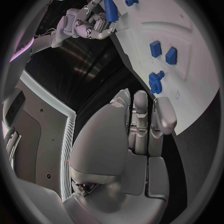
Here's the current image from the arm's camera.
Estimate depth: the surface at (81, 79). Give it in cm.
101.2 centimeters

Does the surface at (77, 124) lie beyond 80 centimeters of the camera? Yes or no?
Yes

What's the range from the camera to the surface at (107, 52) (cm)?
78.5 centimeters

